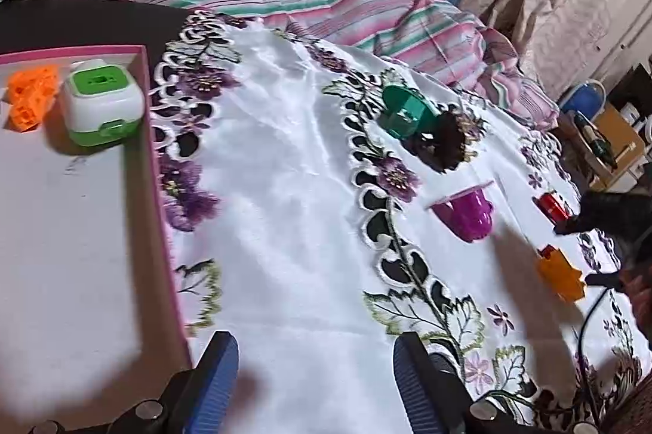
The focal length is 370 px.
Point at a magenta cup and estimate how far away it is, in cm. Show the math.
Location: (470, 211)
Edges: (456, 194), (476, 241)
Size in the image = √((476 − 456)² + (241 − 194)²) = 51 px
Physical size ≈ 4.4 cm
Depth = focal length × physical size / size in the image = 370 × 4.4 / 51 = 31.9 cm
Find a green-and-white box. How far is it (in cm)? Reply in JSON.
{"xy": [101, 109], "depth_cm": 17.2}
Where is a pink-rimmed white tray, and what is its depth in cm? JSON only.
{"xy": [145, 106], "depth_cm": 20.0}
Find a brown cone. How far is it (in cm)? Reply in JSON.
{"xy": [448, 138], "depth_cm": 34.7}
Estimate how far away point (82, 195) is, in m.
0.175
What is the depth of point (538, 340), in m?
0.262
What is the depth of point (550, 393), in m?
0.231
